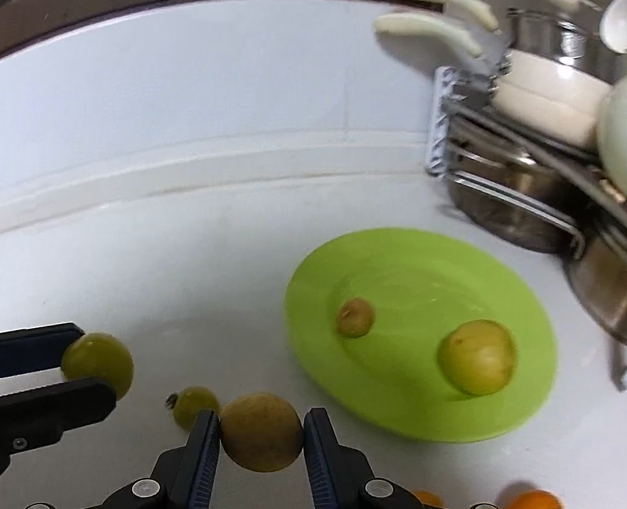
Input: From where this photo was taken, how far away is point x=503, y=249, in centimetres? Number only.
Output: 38.2
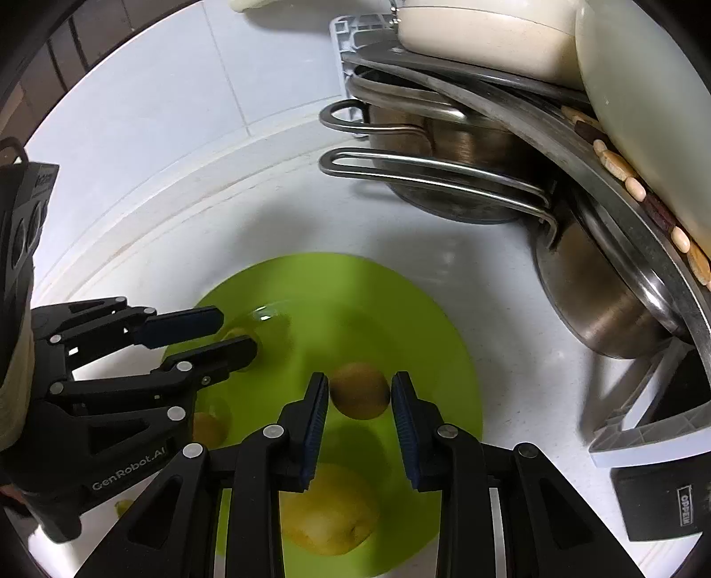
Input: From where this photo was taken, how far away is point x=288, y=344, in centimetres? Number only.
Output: 17.8
